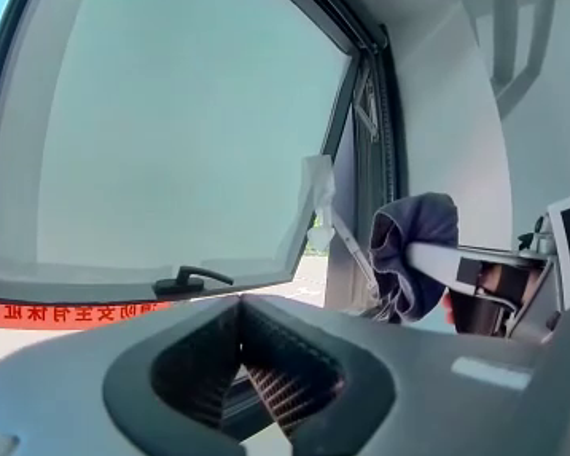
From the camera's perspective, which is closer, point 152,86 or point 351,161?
point 152,86

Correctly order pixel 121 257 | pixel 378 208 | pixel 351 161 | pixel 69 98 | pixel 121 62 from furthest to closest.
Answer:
pixel 351 161 → pixel 378 208 → pixel 121 257 → pixel 121 62 → pixel 69 98

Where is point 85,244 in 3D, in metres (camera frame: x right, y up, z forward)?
(-0.357, -0.046, 0.352)

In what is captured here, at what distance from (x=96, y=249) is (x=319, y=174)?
1.968 feet

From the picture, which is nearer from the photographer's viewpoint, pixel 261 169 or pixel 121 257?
pixel 121 257

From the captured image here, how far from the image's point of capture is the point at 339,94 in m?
0.69

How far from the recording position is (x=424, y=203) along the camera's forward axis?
20.9cm

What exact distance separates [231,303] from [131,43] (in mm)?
436

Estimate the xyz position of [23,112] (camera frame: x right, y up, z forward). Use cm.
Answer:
(-38.0, 15.2, 19.8)

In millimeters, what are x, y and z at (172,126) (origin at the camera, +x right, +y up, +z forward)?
(-208, 186, 387)

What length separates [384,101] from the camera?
2.045ft

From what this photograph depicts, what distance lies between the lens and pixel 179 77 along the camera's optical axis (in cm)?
35.5

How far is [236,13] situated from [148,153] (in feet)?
1.17

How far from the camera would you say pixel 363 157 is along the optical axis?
690mm

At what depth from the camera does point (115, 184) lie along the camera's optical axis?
353 millimetres

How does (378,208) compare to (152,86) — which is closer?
(152,86)

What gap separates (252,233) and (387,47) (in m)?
0.74

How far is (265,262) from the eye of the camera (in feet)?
2.37

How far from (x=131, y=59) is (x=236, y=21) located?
247 millimetres

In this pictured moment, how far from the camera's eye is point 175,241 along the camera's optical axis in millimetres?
487

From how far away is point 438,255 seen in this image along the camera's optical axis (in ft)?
0.62

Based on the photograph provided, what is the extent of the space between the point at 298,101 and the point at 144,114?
409 mm

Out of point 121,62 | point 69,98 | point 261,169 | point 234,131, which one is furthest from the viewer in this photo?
point 261,169
